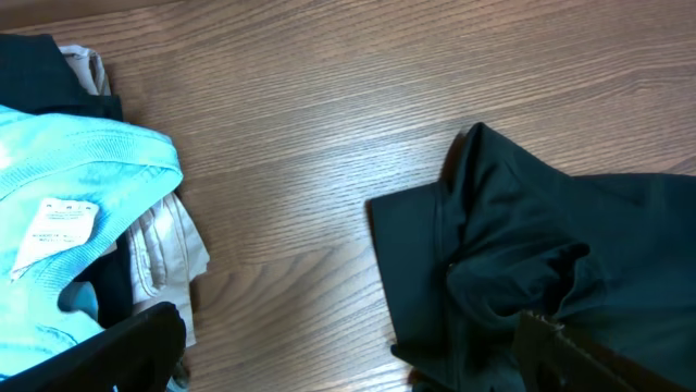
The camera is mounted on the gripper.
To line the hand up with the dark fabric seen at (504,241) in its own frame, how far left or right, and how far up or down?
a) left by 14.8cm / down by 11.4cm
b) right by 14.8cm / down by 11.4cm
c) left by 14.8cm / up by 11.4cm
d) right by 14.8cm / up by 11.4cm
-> b)
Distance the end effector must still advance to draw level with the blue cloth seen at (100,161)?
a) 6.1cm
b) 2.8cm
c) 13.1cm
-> c)
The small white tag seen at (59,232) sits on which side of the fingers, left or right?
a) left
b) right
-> a)
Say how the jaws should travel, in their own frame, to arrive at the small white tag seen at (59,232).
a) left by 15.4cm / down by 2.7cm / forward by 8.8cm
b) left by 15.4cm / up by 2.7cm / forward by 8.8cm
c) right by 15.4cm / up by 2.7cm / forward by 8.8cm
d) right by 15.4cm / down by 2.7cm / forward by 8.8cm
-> a)
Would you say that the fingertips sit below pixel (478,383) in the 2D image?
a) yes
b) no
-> b)
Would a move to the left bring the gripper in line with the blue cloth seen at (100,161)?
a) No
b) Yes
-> b)
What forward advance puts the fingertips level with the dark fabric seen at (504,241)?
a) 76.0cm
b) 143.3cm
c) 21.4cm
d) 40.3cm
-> c)
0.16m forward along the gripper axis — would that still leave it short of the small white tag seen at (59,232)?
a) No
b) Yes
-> a)
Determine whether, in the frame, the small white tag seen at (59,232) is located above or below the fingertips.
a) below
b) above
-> b)
